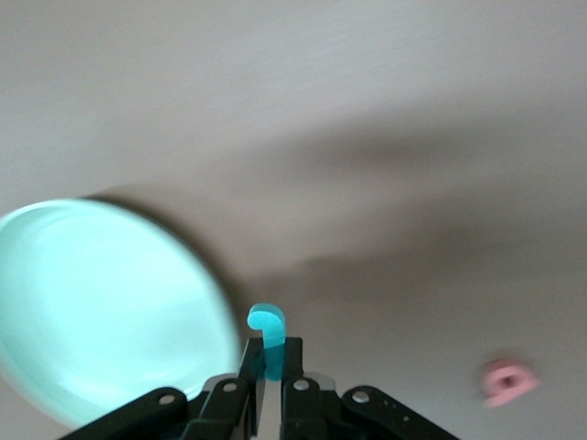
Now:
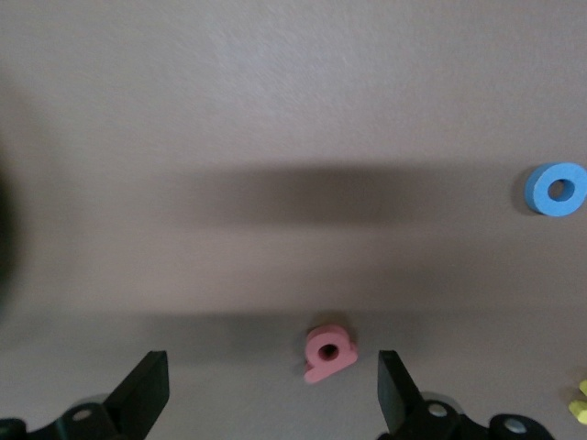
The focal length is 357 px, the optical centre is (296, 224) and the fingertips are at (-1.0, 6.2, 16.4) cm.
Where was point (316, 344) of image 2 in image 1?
[496, 376]
